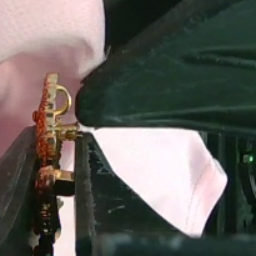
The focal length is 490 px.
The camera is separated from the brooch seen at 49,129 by 12.7 cm.
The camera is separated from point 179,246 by 3.5 cm.
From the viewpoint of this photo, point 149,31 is 13.3 cm away.
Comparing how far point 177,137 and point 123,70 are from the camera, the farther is point 177,137.
